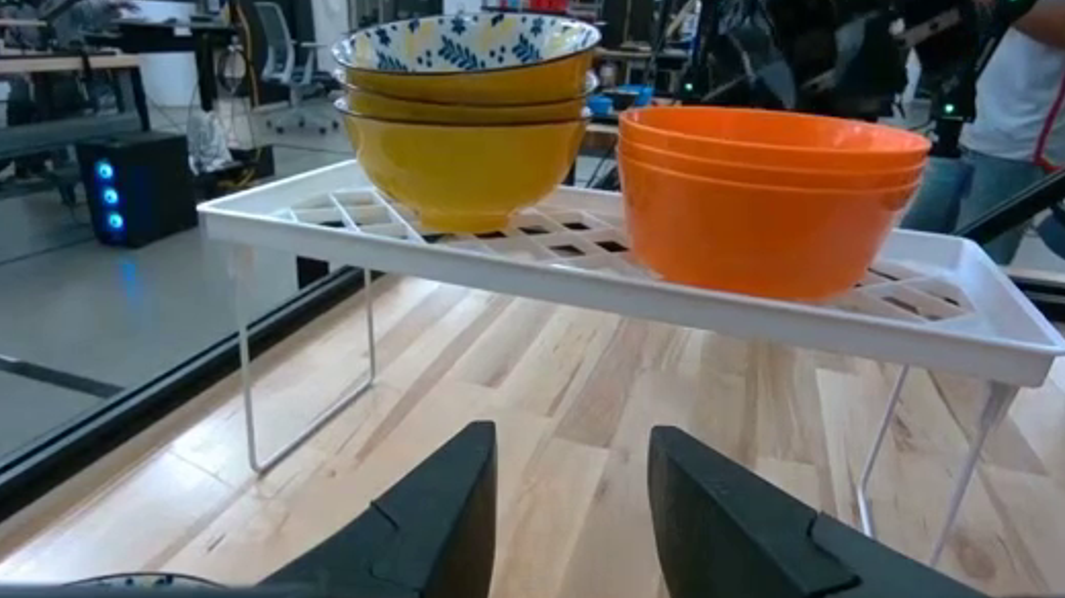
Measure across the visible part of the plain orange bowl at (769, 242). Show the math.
Real span ≈ 9.5 cm
Opposite edges: (626, 215), (878, 245)
Span in pixels = sqrt((878 - 626)^2 + (245 - 215)^2) = 254 px
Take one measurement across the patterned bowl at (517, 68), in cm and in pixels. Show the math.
Real span ≈ 10.8 cm
Opposite edges: (336, 59), (590, 59)
Span in pixels = 590 - 336 = 254 px
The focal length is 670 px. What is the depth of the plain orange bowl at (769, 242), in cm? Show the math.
Distance from the camera = focal length * real span / span in pixels = 670 * 9.5 / 254 = 25.1 cm
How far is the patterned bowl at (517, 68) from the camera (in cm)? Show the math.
Distance from the camera = focal length * real span / span in pixels = 670 * 10.8 / 254 = 28.5 cm
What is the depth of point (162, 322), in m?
2.492
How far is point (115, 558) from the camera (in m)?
0.316
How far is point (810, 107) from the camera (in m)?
0.466
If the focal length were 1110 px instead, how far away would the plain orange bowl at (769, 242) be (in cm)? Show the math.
Distance from the camera = focal length * real span / span in pixels = 1110 * 9.5 / 254 = 41.5 cm
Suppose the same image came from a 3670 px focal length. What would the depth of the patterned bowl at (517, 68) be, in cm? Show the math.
Distance from the camera = focal length * real span / span in pixels = 3670 * 10.8 / 254 = 156.0 cm
